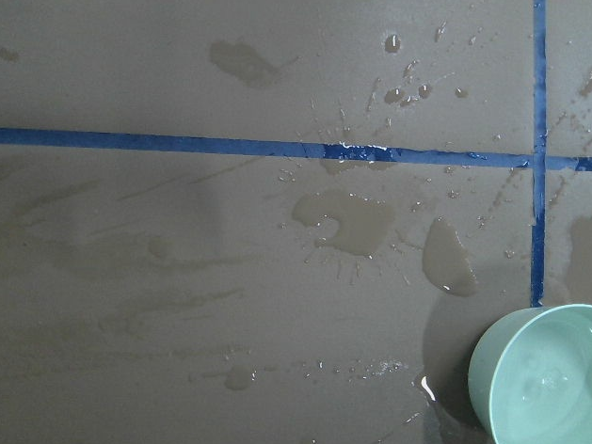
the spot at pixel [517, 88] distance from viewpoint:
0.317 m
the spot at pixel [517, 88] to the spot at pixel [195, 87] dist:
0.228 m
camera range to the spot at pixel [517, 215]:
0.317 m
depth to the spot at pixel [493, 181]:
0.314 m
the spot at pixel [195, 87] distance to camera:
0.280 m
